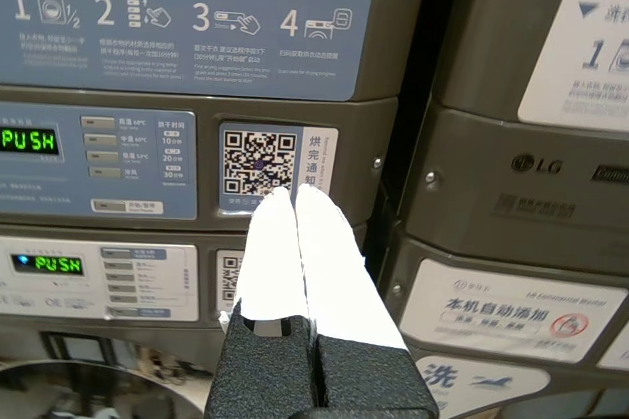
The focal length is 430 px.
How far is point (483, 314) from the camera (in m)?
0.440
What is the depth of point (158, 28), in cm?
31.1
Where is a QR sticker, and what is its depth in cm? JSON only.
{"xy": [258, 151], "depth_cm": 37.0}
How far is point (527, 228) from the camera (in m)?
0.381
